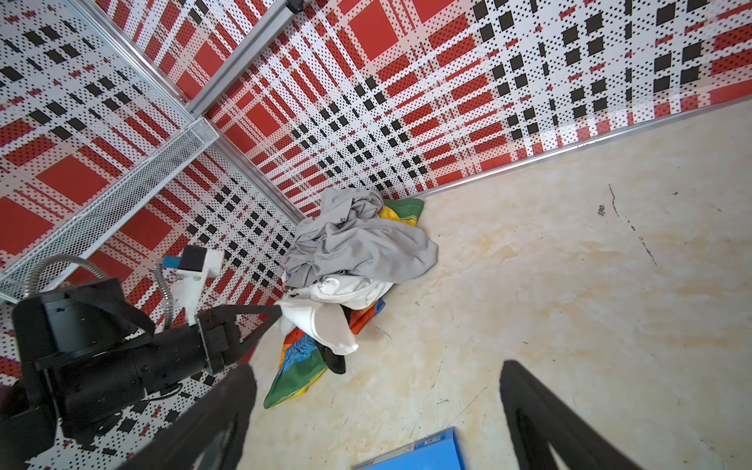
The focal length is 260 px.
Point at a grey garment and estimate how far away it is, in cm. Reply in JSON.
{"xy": [358, 243], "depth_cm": 47.7}
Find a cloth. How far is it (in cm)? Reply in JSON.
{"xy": [351, 291], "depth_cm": 46.7}
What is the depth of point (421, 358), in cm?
40.5
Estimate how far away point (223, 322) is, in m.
0.306
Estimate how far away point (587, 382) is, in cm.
28.3
